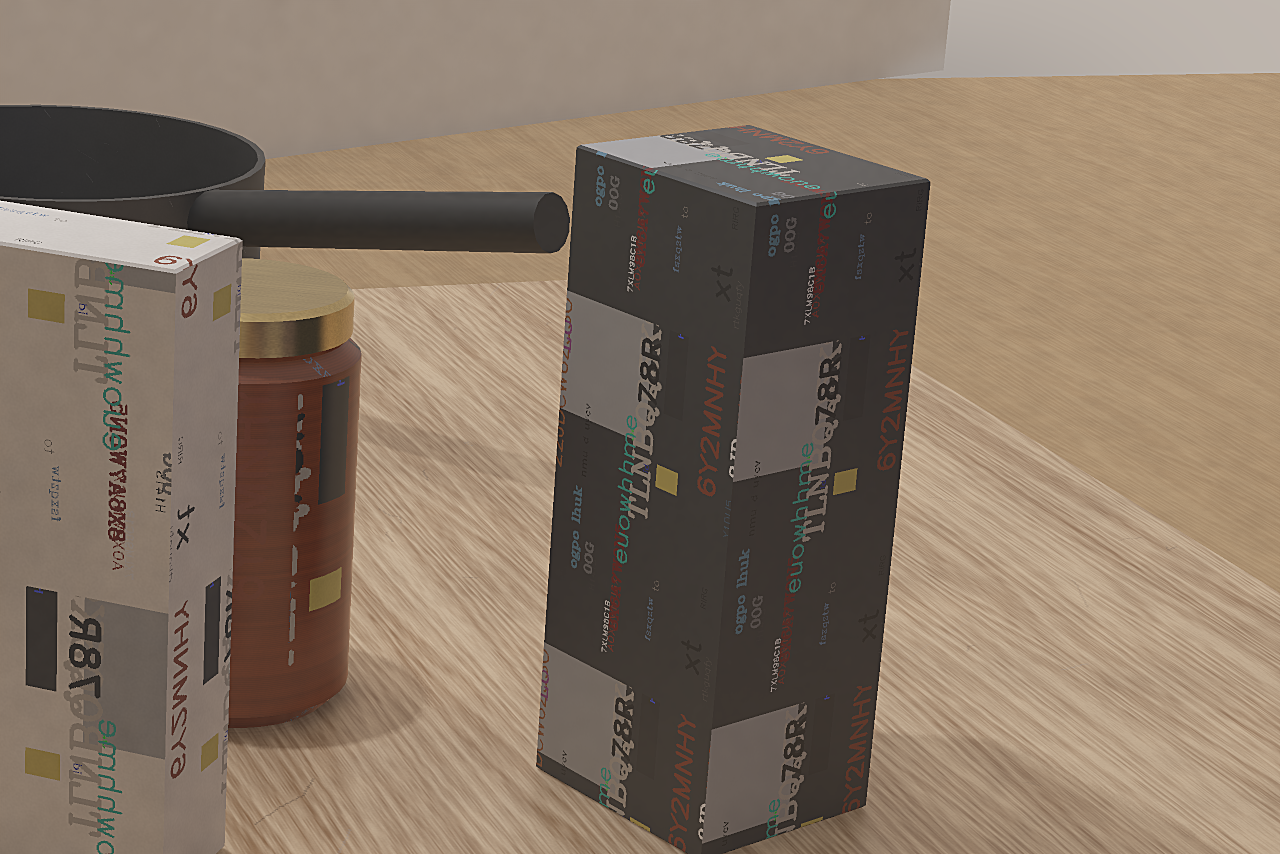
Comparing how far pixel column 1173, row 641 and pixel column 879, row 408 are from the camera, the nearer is pixel column 879, row 408.
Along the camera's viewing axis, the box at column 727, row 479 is 0.794 m out.
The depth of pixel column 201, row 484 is 0.762 m.
